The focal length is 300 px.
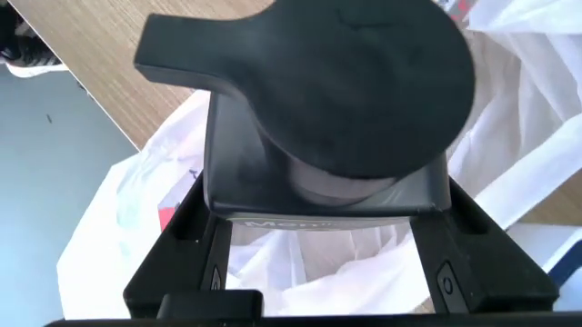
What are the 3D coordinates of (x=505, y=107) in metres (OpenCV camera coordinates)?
(0.172, -0.042, 0.237)

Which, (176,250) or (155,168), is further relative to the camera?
(155,168)

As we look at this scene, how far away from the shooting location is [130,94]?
29.3 cm

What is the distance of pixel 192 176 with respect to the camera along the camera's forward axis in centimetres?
21.8

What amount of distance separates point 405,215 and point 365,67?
46 mm

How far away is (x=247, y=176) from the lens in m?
0.074

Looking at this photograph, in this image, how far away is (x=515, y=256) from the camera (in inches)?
2.90

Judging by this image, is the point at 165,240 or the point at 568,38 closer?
the point at 165,240

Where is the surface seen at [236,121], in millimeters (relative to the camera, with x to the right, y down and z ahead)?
(-14, -10, 77)

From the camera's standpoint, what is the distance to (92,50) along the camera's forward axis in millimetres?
306

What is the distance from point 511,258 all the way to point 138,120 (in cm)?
30.1

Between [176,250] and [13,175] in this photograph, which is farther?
[13,175]

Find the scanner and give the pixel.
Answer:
(317, 196)

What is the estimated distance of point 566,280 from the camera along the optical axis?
185 mm

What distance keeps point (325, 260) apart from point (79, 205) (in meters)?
1.018

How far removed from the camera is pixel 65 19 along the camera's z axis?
0.316 meters

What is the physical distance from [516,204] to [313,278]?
153 millimetres

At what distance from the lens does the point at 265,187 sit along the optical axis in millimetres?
73
